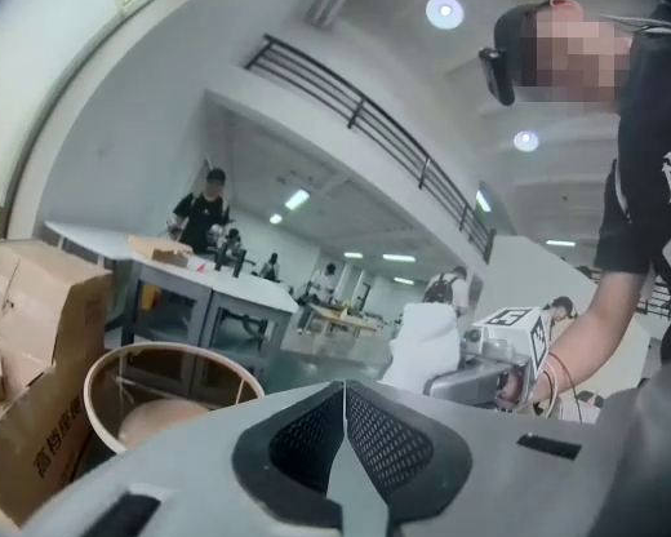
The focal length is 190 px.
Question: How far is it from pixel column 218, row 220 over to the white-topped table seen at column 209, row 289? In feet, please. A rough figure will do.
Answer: 5 ft

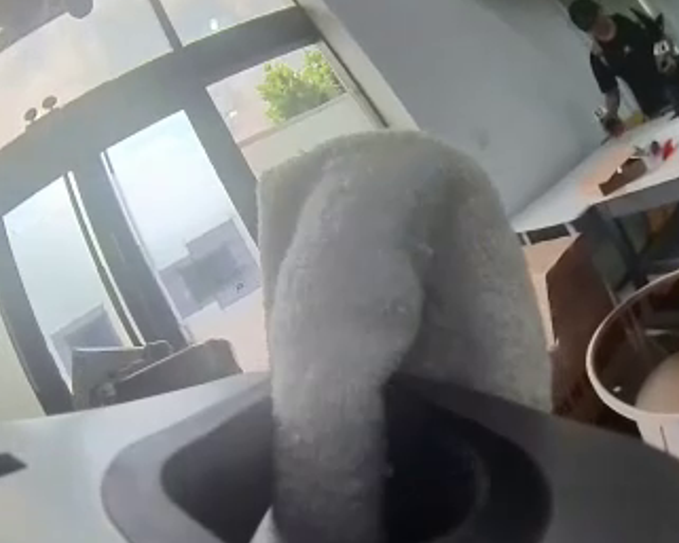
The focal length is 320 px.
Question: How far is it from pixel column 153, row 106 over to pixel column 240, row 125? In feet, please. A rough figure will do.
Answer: 2 ft

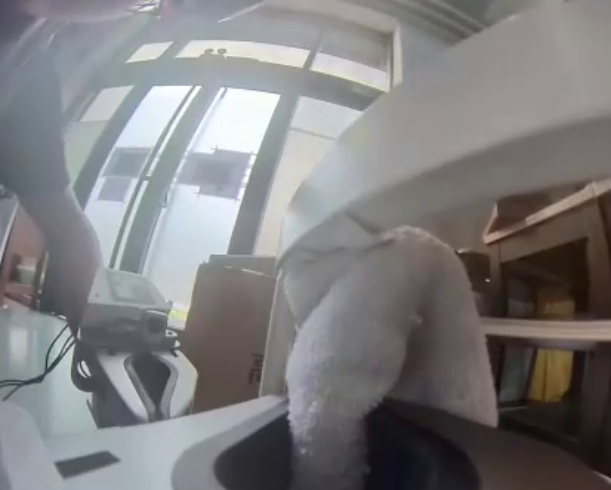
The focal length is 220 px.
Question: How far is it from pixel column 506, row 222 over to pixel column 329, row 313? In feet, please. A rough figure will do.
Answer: 3 ft

